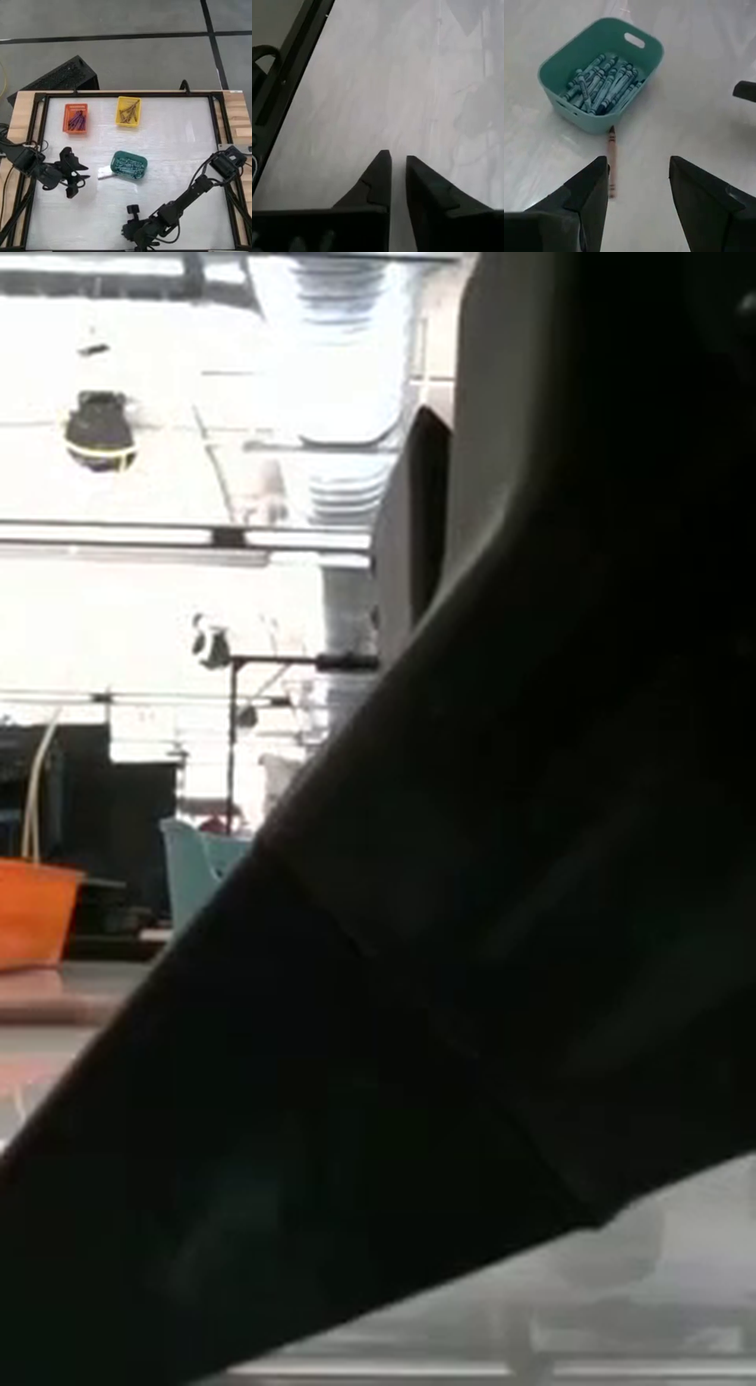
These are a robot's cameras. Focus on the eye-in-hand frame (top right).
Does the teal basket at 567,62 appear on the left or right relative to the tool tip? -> left
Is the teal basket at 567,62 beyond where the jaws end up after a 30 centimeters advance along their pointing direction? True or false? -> false
